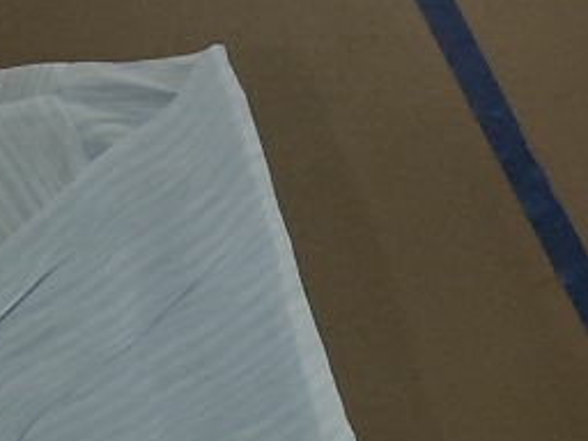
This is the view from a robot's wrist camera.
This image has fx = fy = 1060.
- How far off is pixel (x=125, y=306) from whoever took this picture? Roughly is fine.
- approximately 325 mm
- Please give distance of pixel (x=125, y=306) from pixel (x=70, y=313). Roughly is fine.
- approximately 19 mm
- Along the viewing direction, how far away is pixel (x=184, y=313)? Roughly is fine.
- approximately 321 mm
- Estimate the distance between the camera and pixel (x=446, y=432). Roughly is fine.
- approximately 314 mm
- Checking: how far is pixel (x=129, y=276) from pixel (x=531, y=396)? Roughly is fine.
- approximately 124 mm
